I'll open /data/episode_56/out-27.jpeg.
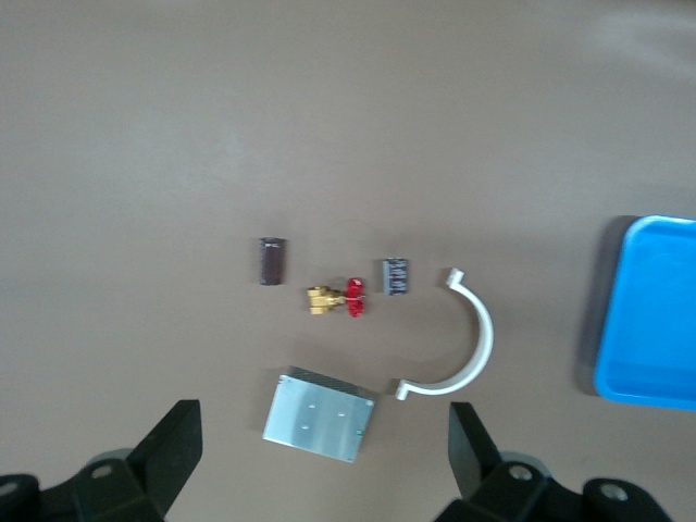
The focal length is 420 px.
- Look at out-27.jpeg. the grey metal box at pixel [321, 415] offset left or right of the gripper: 3.1 centimetres to the left
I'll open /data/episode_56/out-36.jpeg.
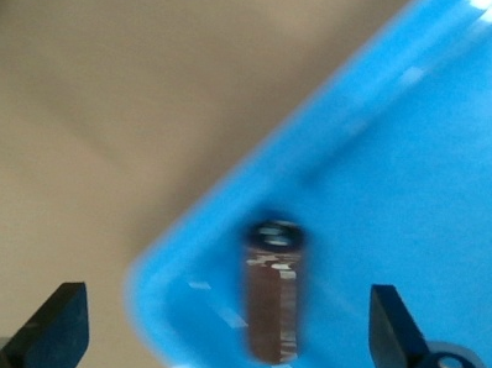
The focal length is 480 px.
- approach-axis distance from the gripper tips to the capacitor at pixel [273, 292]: 3.4 centimetres
